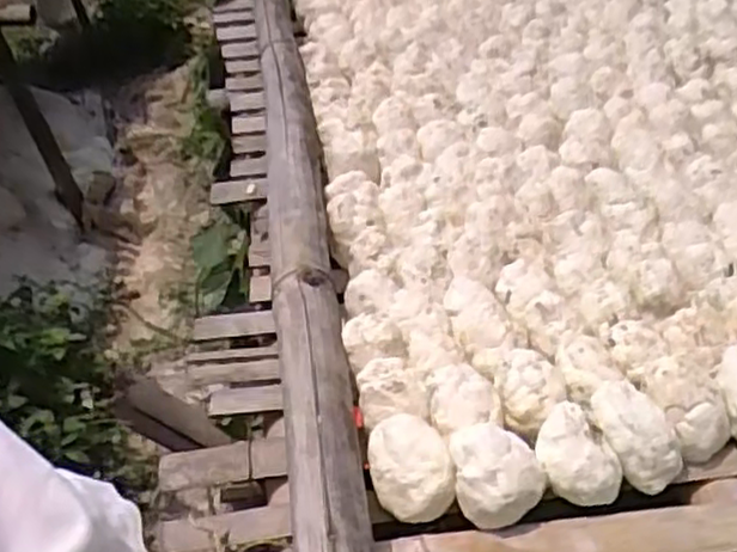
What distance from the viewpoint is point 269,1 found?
4.078 ft

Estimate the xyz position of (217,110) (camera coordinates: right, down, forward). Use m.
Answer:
(-0.273, -0.300, 1.524)

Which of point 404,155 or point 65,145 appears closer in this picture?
point 404,155

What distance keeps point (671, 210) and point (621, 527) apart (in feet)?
1.304

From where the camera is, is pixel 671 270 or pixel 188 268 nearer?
pixel 671 270

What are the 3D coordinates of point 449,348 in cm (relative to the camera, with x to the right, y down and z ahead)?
(7.3, 6.5, 74.9)

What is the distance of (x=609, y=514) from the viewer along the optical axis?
0.665 metres

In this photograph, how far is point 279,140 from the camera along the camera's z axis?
3.393 ft

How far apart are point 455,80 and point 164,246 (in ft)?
4.135

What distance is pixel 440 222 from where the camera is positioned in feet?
2.947

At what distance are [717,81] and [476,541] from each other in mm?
774

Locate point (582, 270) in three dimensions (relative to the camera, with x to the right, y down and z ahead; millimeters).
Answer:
(213, -5, 826)

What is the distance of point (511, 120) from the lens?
105.4 centimetres

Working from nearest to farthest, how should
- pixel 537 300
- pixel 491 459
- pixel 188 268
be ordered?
pixel 491 459, pixel 537 300, pixel 188 268

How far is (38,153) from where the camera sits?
2.347 meters

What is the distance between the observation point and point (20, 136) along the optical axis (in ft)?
7.744

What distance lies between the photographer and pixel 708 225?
893mm

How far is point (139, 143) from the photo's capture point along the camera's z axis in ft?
8.221

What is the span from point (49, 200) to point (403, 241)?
1.636 meters

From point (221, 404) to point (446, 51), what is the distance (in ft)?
2.045

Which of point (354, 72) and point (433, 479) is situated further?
point (354, 72)

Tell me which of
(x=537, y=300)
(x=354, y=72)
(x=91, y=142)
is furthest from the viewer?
(x=91, y=142)

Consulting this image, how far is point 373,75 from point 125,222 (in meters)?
1.307
